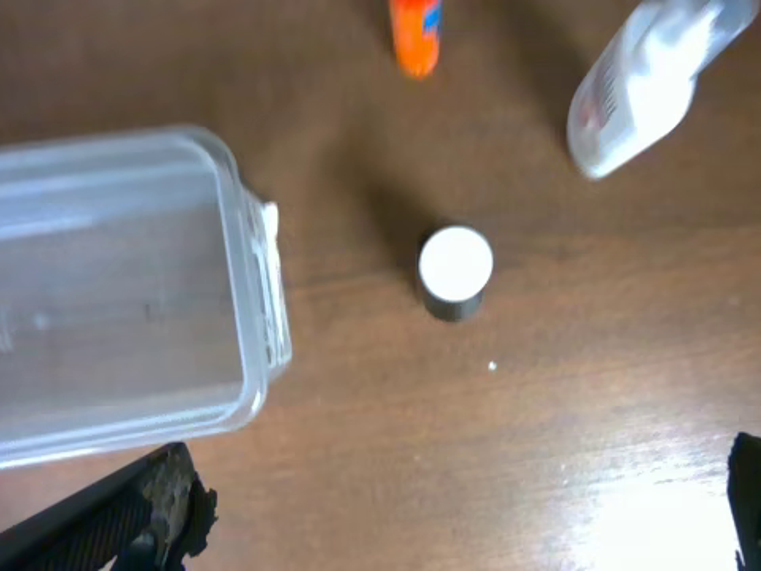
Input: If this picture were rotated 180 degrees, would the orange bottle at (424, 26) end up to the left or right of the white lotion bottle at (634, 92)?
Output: right
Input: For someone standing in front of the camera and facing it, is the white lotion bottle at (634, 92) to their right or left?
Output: left
